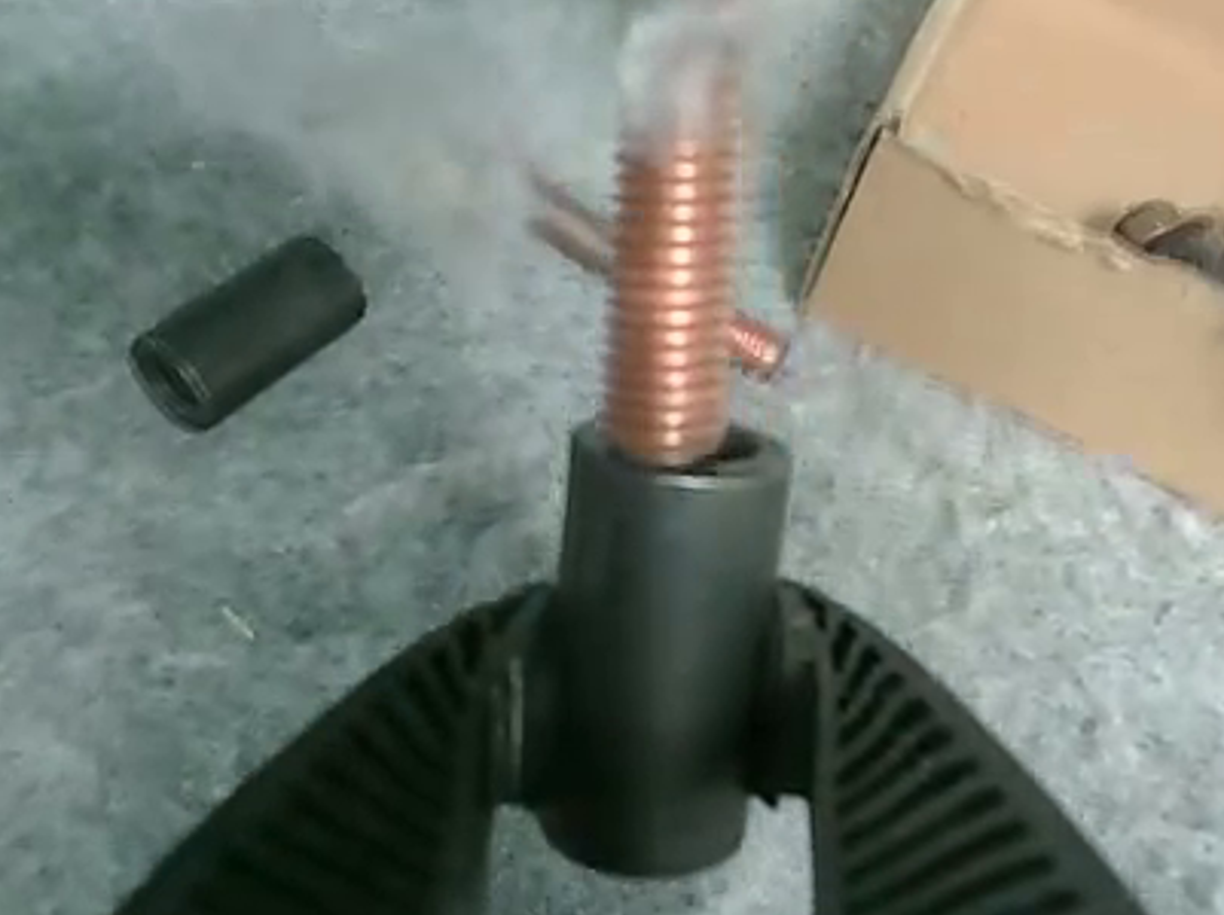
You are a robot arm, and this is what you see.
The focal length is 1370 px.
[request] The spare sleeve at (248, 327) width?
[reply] ~0.7 in
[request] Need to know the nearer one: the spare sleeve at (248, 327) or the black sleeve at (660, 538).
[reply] The black sleeve
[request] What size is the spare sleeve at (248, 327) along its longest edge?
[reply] ~1.5 in
